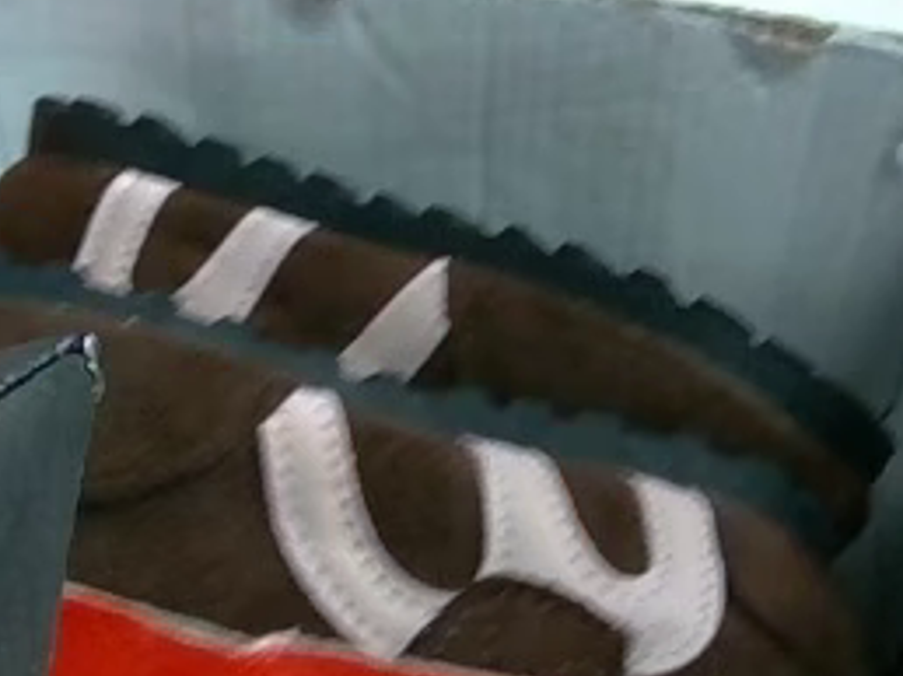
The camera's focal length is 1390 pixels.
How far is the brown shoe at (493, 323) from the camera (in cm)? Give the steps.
Real size ≈ 15.3 cm
Opposite edges: (0, 181), (881, 436)
Size in the image = √((881 − 0)² + (436 − 181)²) = 917 px
Distance = focal length × real size / size in the image = 1390 × 15.3 / 917 = 23.2 cm
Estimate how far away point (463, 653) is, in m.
0.17
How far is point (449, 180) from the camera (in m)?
0.26
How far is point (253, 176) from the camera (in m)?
0.24
